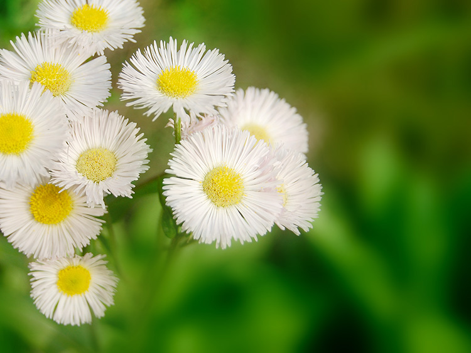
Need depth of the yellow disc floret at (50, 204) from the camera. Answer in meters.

0.114 meters

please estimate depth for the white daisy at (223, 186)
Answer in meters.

0.115 meters

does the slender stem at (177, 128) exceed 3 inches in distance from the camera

yes

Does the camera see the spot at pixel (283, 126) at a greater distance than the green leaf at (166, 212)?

yes

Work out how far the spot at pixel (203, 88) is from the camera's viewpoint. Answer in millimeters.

118 millimeters

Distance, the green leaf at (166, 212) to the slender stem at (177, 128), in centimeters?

1.6 centimeters

